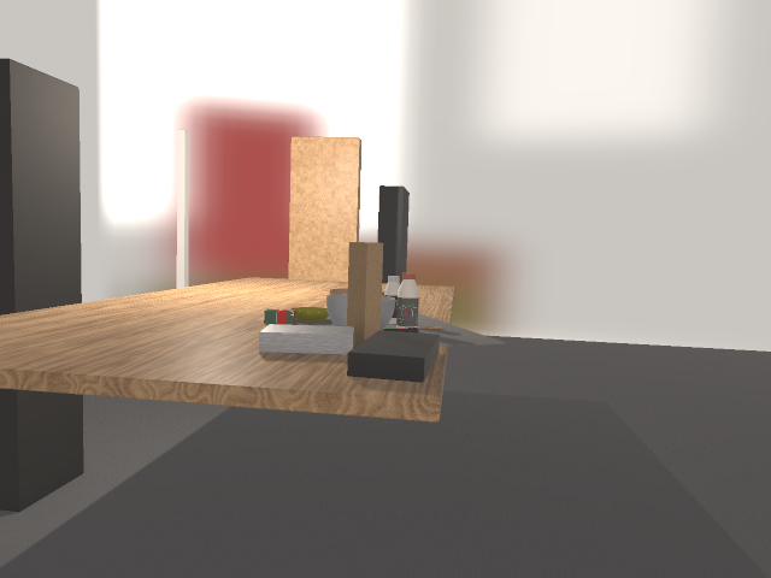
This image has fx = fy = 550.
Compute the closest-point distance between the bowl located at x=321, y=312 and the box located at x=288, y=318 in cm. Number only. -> 1.7
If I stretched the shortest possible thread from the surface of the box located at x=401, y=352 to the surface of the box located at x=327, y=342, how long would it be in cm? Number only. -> 3.0
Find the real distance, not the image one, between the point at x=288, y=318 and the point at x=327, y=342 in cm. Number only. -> 34.8
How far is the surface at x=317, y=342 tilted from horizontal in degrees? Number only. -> 90
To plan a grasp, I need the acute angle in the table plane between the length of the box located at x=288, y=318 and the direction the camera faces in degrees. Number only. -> 88
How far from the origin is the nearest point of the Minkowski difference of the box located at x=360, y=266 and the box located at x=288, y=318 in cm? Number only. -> 23.3
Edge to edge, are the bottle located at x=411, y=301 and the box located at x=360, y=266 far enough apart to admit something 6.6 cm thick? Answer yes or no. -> yes
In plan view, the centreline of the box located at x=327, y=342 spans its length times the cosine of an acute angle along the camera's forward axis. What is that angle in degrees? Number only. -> 89
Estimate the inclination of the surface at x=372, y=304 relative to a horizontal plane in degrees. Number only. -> 90
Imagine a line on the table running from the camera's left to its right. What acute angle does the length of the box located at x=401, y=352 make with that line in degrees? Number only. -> 79
